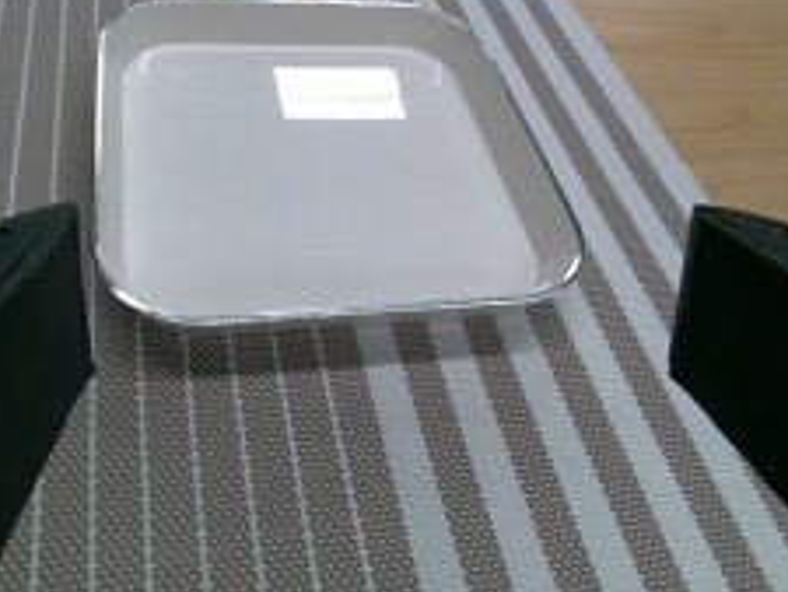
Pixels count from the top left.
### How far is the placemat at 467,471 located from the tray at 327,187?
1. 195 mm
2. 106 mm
2. 106 mm

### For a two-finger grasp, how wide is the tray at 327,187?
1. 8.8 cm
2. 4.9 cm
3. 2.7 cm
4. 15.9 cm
4. 15.9 cm

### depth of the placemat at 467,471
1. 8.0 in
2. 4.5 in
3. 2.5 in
1. 8.0 in

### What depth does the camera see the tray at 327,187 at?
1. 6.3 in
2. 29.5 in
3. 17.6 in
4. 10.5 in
4. 10.5 in

